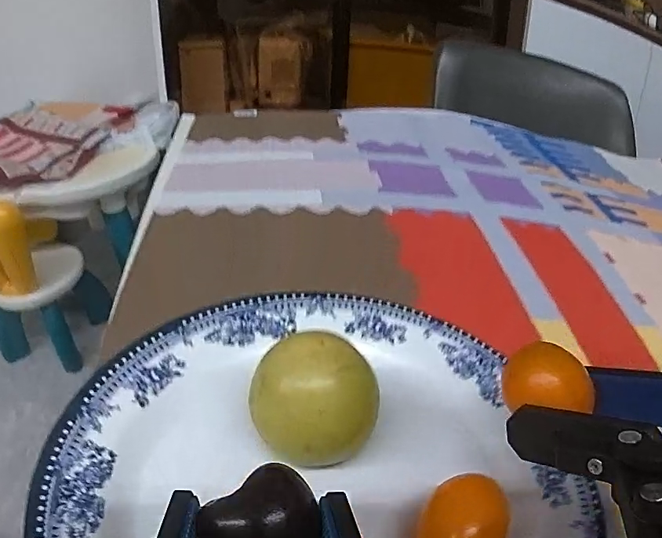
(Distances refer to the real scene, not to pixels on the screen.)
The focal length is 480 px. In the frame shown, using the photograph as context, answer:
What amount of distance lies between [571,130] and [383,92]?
1.958 ft

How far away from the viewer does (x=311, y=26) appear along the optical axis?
3.753 ft

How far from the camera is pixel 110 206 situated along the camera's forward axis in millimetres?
1007

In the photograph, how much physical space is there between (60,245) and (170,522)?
3.999ft

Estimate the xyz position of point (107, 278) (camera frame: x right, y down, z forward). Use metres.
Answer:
(-0.635, 0.006, 1.282)

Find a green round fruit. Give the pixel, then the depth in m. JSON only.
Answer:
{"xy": [313, 396], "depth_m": 0.153}

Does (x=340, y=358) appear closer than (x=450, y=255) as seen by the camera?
Yes

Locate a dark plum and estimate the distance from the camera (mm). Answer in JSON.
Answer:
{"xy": [258, 533], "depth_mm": 91}

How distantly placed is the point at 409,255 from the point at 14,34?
59.04 inches

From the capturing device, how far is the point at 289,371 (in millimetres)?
156

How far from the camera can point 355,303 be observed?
0.785 feet

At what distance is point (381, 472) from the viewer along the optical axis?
17.1cm

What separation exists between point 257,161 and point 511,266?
8.94 inches

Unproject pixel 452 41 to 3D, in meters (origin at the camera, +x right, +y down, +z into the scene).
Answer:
(0.173, -0.321, 0.606)

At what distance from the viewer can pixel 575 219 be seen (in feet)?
1.28

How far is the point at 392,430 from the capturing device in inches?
7.38

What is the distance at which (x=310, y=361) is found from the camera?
159 millimetres

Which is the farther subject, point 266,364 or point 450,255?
point 450,255

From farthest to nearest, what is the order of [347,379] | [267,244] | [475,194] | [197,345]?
[475,194] → [267,244] → [197,345] → [347,379]
